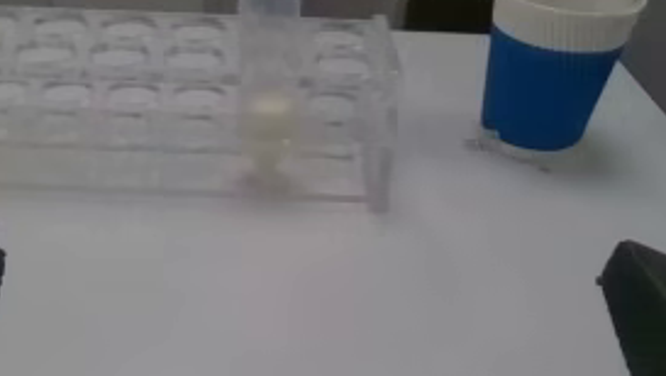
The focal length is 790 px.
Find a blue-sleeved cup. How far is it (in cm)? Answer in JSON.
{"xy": [564, 25], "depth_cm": 39.8}
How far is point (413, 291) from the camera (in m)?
0.364
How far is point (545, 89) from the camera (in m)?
0.426
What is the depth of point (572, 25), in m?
0.397
